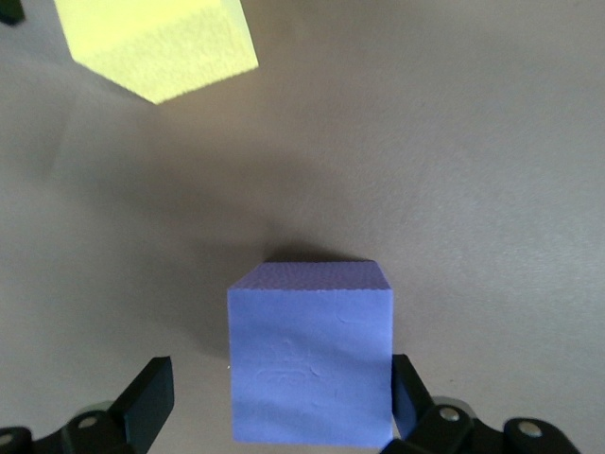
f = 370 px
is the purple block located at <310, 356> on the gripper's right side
Yes
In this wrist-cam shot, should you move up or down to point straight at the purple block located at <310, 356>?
Up
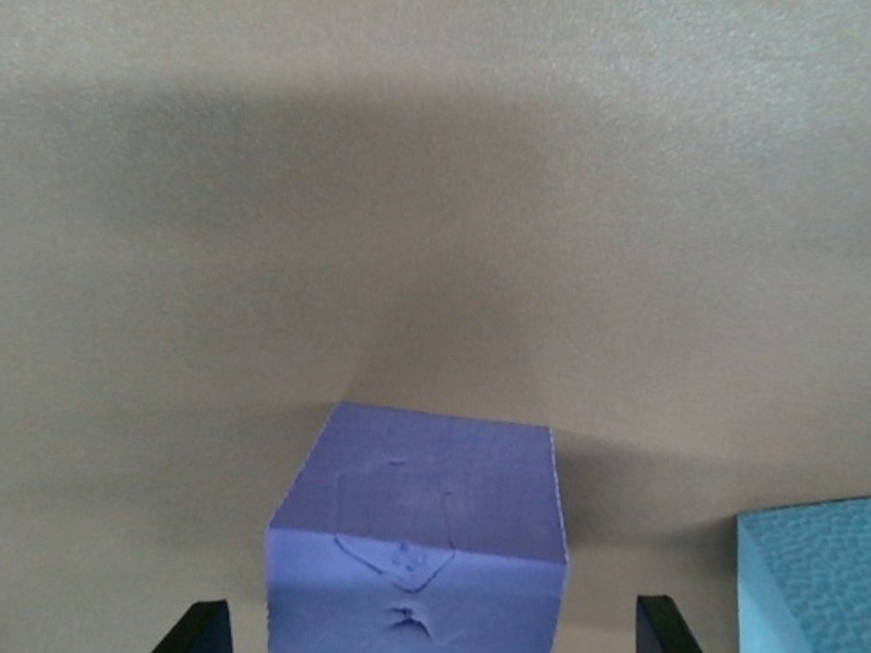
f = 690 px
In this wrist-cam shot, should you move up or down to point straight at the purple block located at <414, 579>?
Up
